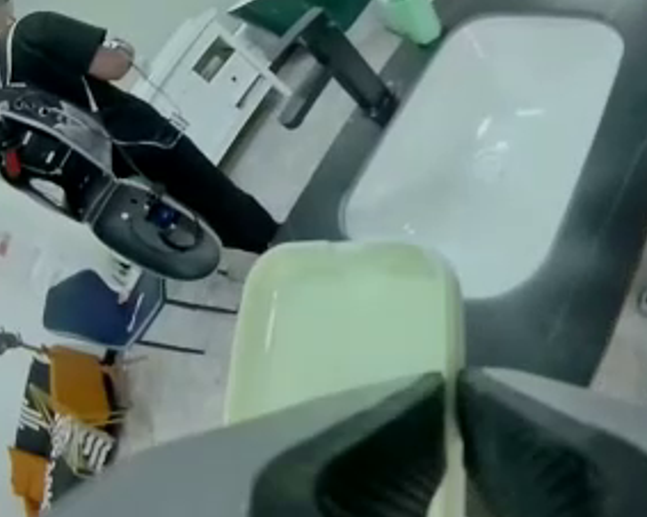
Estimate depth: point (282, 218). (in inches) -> 75 in
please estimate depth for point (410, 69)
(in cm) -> 49 cm
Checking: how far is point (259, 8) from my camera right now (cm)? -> 195 cm
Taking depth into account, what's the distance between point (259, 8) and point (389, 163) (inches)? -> 84 in
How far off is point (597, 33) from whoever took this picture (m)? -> 0.29 m
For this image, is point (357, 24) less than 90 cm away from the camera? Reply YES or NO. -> NO
